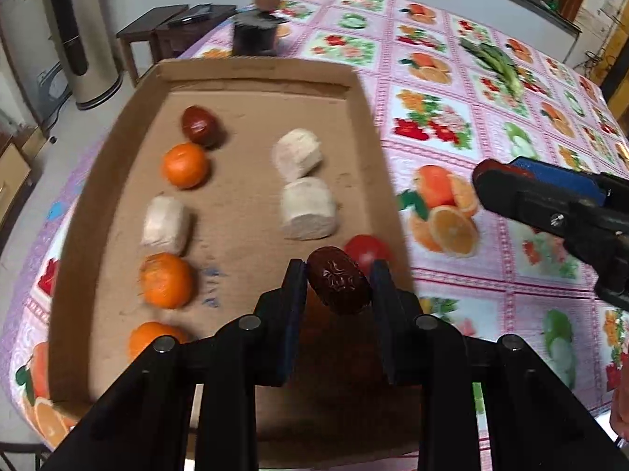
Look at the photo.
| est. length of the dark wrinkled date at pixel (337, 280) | 3 centimetres |
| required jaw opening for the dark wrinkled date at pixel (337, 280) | 2 centimetres |
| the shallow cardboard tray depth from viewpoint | 13 centimetres |
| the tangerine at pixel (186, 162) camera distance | 18 centimetres |
